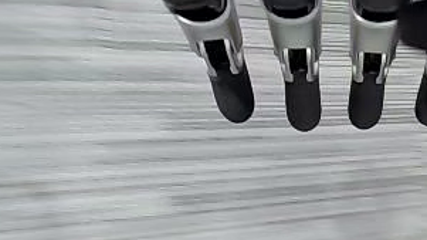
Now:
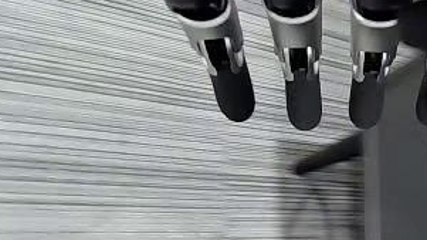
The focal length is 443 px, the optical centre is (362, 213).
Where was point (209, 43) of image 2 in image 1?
on the gripper
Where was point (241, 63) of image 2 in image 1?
on the gripper
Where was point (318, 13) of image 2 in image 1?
on the gripper
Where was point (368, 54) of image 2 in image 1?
on the gripper
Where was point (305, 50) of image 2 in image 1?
on the gripper
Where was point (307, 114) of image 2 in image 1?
on the gripper
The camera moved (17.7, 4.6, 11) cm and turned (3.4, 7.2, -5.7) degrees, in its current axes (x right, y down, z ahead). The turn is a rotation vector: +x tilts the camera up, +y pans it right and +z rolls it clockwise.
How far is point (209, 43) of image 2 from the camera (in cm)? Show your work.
In image 1: it moves with the camera, so can't triangulate
Estimated depth ≈ 12.8 cm
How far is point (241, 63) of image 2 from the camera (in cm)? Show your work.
In image 1: it moves with the camera, so can't triangulate
Estimated depth ≈ 14.1 cm
